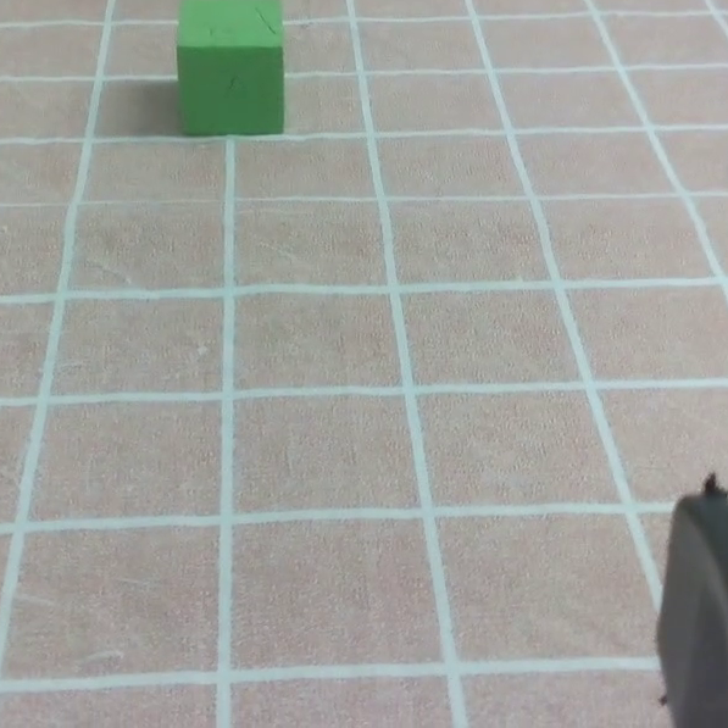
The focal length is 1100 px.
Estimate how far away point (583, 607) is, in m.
0.252
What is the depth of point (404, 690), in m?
0.237
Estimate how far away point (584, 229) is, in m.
0.351
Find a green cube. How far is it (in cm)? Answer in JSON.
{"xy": [229, 64], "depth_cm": 36.8}
